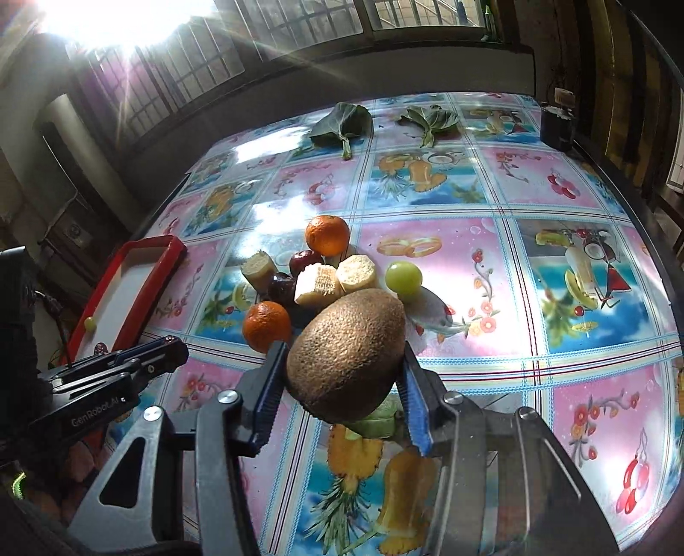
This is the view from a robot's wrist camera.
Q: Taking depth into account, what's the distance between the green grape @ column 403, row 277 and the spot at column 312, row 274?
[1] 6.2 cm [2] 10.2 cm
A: [1] 6.2 cm
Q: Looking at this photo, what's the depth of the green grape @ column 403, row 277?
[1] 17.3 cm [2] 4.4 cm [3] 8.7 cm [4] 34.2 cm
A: [1] 17.3 cm
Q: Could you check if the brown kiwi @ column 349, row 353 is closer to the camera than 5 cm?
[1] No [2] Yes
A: [1] No
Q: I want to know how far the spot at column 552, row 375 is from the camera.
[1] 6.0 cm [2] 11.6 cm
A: [2] 11.6 cm
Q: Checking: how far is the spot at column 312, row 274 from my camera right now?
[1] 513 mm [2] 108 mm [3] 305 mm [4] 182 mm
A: [4] 182 mm
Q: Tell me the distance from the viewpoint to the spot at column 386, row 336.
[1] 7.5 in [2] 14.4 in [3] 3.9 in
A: [3] 3.9 in
